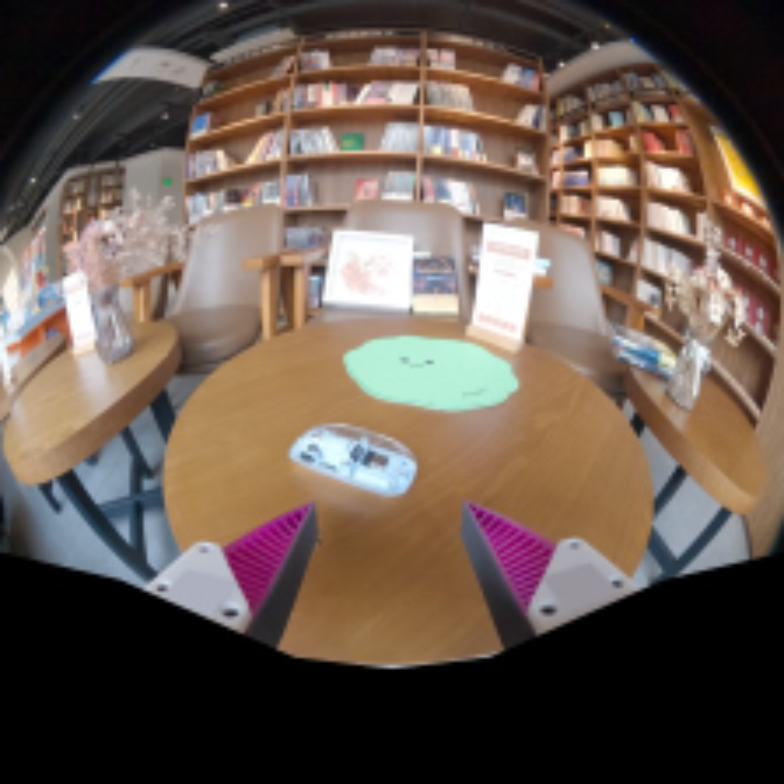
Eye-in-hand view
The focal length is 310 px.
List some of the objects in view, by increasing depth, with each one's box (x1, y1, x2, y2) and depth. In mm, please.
1. green mouse pad: [343, 336, 518, 413]; 425 mm
2. white sign stand: [466, 224, 539, 354]; 467 mm
3. book: [413, 252, 458, 315]; 996 mm
4. white picture frame: [322, 231, 413, 312]; 1007 mm
5. brown leather chair: [315, 200, 472, 322]; 1051 mm
6. brown leather chair: [164, 203, 284, 374]; 1057 mm
7. brown leather chair: [514, 217, 626, 402]; 1094 mm
8. book: [340, 133, 364, 150]; 1564 mm
9. book: [504, 192, 528, 220]; 1742 mm
10. book: [354, 178, 378, 200]; 1806 mm
11. book: [595, 259, 612, 287]; 2412 mm

